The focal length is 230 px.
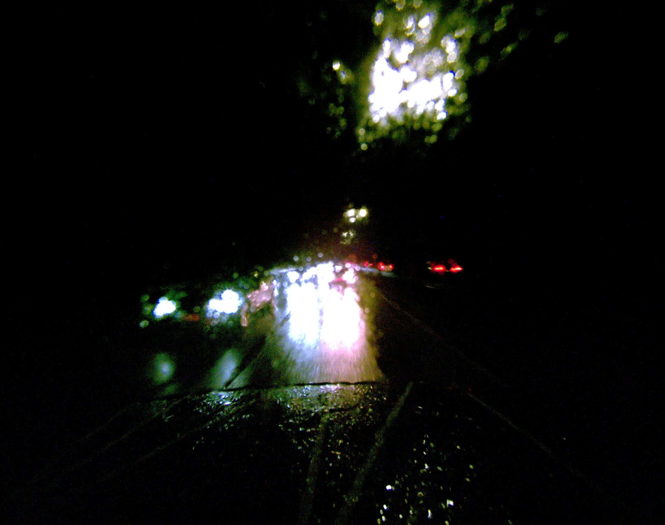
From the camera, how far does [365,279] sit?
21.0 meters

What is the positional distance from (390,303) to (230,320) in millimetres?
5962

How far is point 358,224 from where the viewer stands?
4118cm

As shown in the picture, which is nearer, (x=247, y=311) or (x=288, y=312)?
(x=247, y=311)

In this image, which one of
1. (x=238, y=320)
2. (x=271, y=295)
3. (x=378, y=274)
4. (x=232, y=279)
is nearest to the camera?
(x=238, y=320)

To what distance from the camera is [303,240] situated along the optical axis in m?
61.1

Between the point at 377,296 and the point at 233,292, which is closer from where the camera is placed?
the point at 233,292

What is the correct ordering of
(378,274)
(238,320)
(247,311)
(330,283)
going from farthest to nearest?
(378,274) → (330,283) → (247,311) → (238,320)

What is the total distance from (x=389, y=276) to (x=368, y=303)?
22.6 ft

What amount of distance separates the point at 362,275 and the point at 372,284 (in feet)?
32.9

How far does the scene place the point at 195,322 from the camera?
198 inches

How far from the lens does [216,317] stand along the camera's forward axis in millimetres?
5233

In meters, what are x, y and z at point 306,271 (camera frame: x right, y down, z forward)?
(-2.38, 0.54, 20.25)

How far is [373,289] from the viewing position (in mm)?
13512

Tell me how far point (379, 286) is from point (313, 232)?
168 feet

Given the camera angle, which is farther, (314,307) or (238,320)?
(314,307)

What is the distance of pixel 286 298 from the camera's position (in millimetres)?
11412

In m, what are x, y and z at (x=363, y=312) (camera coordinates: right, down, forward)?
(0.99, 1.56, 7.75)

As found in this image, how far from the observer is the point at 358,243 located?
41169 mm

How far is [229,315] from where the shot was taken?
5307 mm

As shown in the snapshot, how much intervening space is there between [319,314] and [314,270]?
1412 centimetres

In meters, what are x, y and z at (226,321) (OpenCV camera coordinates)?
(-2.36, 1.23, 5.15)

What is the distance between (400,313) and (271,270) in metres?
44.1
